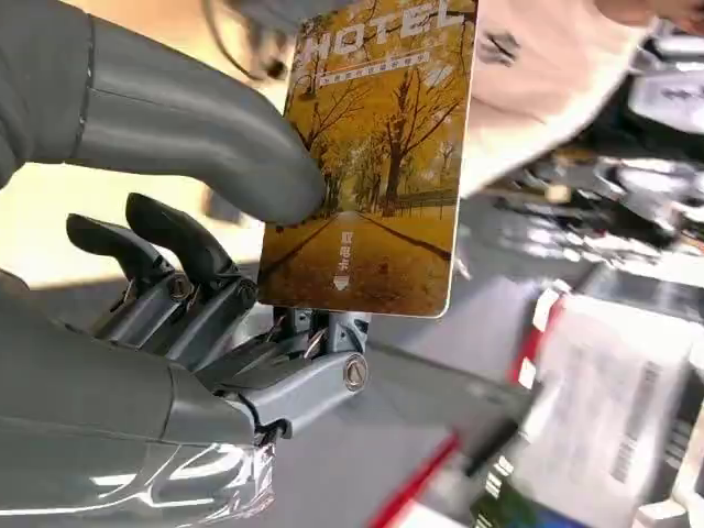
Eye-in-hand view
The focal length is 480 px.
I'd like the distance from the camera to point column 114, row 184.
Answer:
41.1 cm
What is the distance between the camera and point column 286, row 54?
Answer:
55.6 cm
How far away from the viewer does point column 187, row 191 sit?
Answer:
47.7 cm
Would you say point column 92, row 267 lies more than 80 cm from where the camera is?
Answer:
no
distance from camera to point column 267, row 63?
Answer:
53.6 cm
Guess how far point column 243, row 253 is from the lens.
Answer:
56.7 cm
